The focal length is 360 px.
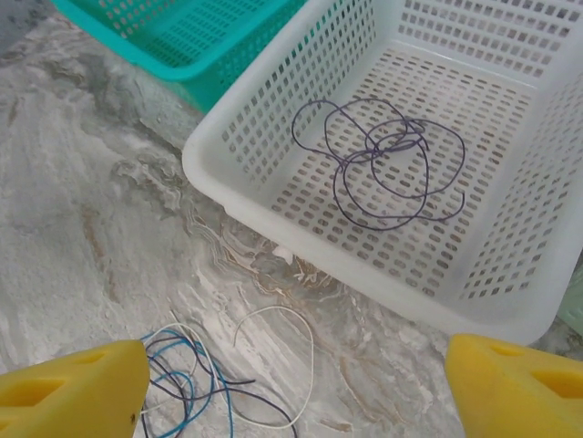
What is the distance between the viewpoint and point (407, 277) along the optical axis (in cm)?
30.9

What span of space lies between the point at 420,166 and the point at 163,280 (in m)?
0.274

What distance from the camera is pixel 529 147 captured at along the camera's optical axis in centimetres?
33.4

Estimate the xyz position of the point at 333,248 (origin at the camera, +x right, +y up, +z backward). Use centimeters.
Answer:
(2.6, -1.8, -22.3)

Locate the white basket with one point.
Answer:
(301, 219)

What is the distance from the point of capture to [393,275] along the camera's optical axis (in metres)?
0.311

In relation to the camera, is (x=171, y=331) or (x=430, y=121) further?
(x=430, y=121)

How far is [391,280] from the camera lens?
0.692 feet

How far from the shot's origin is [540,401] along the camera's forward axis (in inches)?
2.37

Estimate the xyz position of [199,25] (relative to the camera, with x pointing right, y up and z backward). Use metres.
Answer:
(-0.129, 0.267, -0.486)

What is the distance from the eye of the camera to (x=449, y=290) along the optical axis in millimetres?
299

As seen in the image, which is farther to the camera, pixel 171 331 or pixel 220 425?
pixel 171 331

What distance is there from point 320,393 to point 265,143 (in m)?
0.220

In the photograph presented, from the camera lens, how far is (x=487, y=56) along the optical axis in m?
0.389

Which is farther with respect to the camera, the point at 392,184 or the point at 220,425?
the point at 392,184

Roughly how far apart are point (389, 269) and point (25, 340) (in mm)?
339

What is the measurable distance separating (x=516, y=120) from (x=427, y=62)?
4.76 inches

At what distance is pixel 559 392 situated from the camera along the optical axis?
7.1 centimetres
